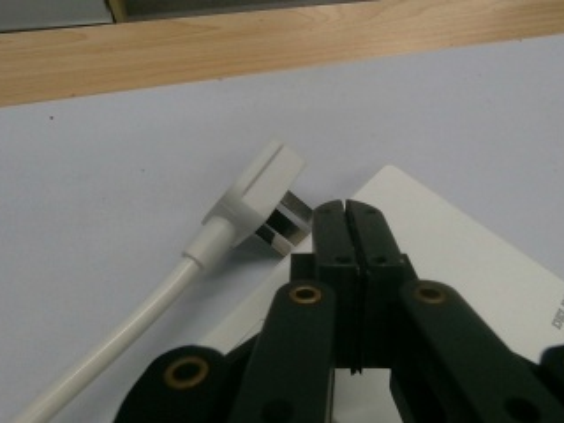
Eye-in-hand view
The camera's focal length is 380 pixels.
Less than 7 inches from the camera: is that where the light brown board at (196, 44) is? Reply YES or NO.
NO
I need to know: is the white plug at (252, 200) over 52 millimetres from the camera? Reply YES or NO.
YES
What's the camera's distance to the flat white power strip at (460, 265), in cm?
Its depth is about 12.4 centimetres.
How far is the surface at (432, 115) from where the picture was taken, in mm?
Its depth is about 201 millimetres.
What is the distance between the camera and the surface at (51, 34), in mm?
Looks like 256 millimetres.
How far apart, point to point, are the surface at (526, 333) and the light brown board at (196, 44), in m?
That's roughly 0.248 metres.
